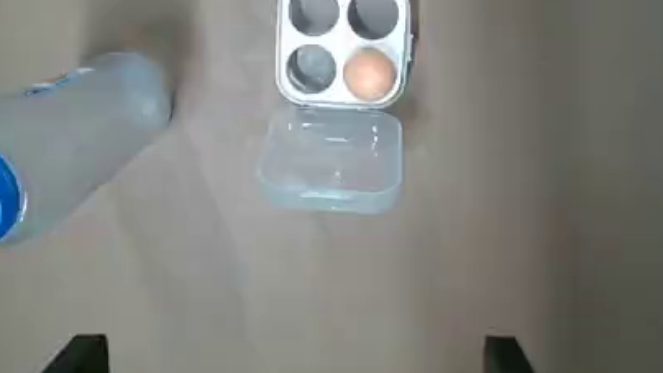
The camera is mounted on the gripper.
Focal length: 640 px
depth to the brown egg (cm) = 50
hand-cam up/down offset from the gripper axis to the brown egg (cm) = 6 up
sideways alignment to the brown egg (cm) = 3 right
